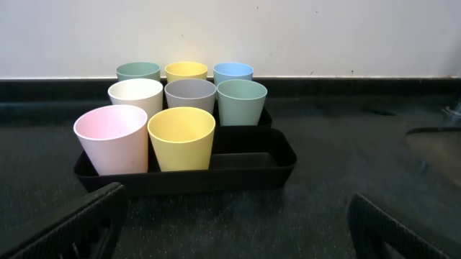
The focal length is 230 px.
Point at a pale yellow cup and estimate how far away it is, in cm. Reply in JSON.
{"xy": [181, 125], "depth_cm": 29.5}
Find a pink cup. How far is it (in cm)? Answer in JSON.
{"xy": [111, 128], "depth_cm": 28.1}
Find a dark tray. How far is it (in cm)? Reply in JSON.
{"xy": [253, 155], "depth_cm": 34.9}
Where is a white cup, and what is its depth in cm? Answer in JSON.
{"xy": [138, 92], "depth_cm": 35.7}
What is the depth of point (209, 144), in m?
0.26
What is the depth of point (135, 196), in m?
0.28
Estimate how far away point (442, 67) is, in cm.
55.3
